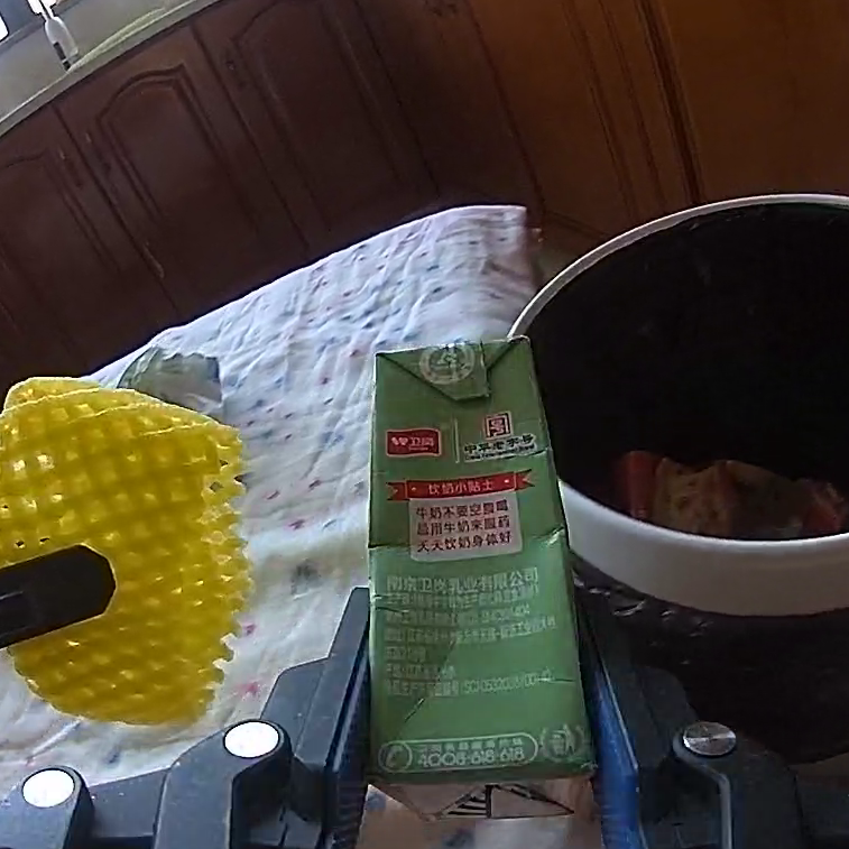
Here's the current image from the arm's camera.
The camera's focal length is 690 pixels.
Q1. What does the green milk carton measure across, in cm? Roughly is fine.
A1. Around 3 cm, I'd say.

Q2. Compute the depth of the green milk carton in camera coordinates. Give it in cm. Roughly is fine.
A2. Depth: 10 cm.

